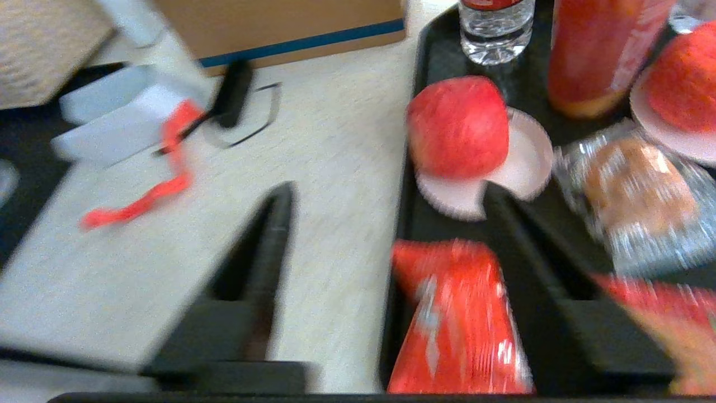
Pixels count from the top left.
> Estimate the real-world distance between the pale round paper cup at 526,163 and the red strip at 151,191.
Approximately 37.0 cm
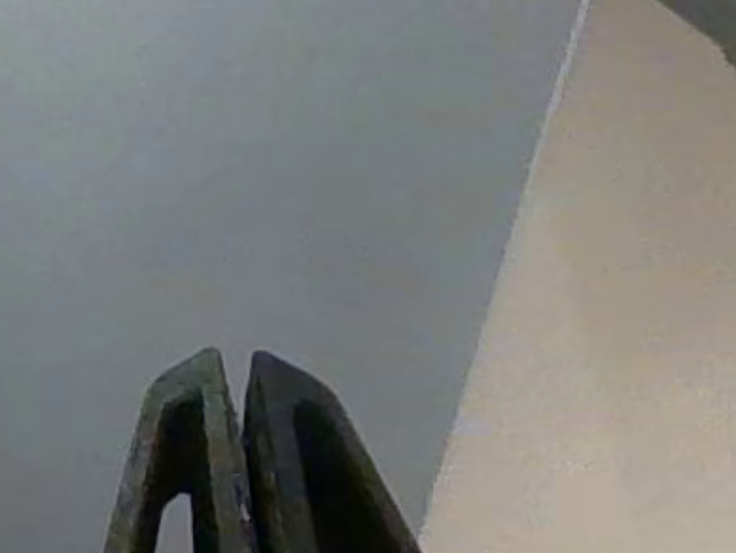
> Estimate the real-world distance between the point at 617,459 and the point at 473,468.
Approximately 14.0 cm
